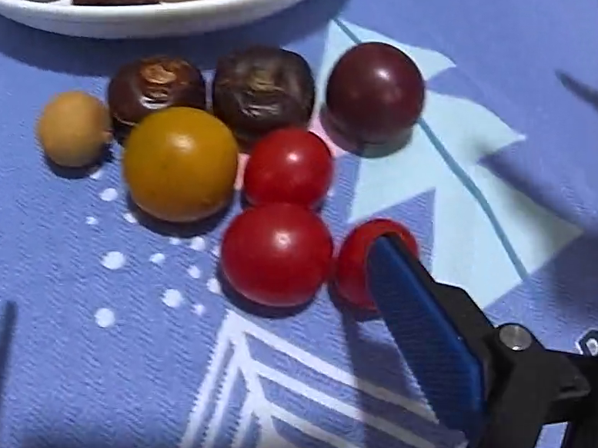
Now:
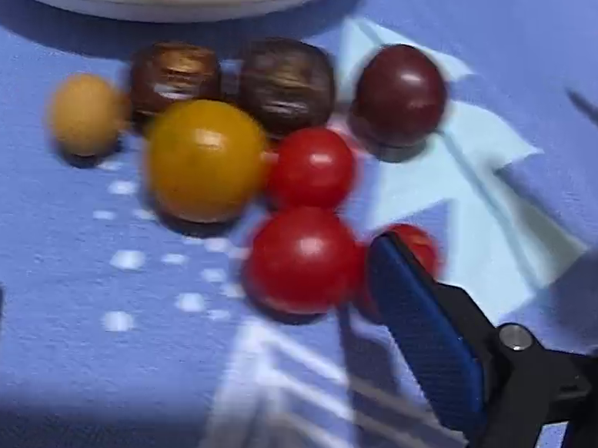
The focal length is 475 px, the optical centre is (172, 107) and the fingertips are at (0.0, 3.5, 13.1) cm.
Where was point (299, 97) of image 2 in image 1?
[273, 99]
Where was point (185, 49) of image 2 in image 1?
[162, 62]
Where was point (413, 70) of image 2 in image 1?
[386, 66]
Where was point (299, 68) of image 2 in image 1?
[271, 72]
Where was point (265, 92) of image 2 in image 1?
[240, 97]
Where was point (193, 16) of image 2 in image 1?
[174, 30]
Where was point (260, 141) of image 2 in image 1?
[231, 143]
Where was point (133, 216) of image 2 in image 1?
[120, 220]
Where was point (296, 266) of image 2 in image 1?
[270, 259]
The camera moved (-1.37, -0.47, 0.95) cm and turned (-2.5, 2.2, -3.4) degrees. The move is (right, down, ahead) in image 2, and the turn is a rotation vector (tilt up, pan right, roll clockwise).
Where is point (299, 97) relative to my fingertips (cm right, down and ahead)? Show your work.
Same point in image 1: (273, 99)
Lens distortion: small
Without the rotation = (273, 99) rotated by (2.5, -2.2, 3.4) degrees = (255, 84)
Shift in x = 255 - 299 = -44 px
Pixels from centre = 255 - 172 = 83 px
Depth = (focal length * move right - pixels from centre * move ahead) / shift = (475 * (-1.37) - 83 * 0.95) / (-44) = (-650.75 - 78.85) / (-44) = -729.6 / (-44) = 16.6 cm
Right of the camera ~ 4.6 cm
Down from the camera ~ -0.4 cm
Offset = (right, down, depth) - fingertips = (4.6, -0.4, 16.6) - (0.0, 3.5, 13.1) = (4.6, -3.9, 3.5) cm
Would closing now pinch that exact spot? no
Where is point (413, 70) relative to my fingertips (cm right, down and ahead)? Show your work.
Same point in image 1: (386, 66)
Lens distortion: too large to triangulate
Depth ~ 15.4 cm
Right of the camera ~ 8.7 cm
Down from the camera ~ -1.3 cm
Offset = (right, down, depth) - fingertips = (8.7, -1.3, 15.4) - (0.0, 3.5, 13.1) = (8.7, -4.8, 2.3) cm
Would closing now pinch that exact spot? no
